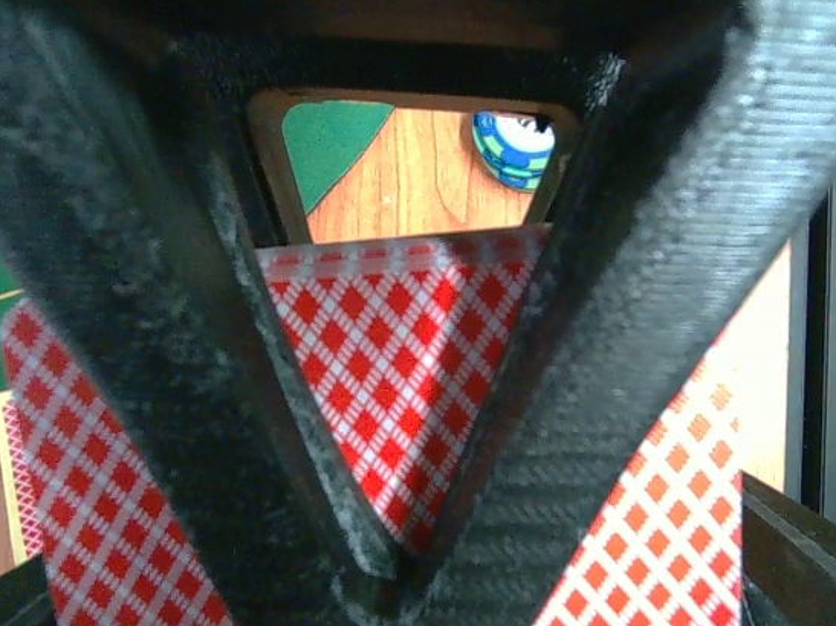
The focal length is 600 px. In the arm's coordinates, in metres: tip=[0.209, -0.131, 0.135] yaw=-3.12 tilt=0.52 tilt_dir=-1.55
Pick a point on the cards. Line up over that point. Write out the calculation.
Cards: at (401, 362)
Going straight down, the gripper lands at: (460, 503)
Gap right in the image ≈ -0.005 m
Gap up in the image ≈ 0.024 m
Image right, in the arm's axes = (cos(yaw), sin(yaw)) = (cos(-3.12), sin(-3.12)) = (-1.000, -0.022)
Image up, in the arm's axes = (-sin(yaw), cos(yaw)) = (0.022, -1.000)
Move = gap right × image right + gap up × image up = -0.005 × (-1.000, -0.022) + 0.024 × (0.022, -1.000) = (0.006, -0.024) m
Goal = tip + move = (0.209, -0.131) + (0.006, -0.024) = (0.215, -0.155) m
Length of the move = √(0.006² + (-0.024)²) = 0.025 m
Lined up to begin with (within 0.02 m)? 0.025 ≥ 0.02, so no
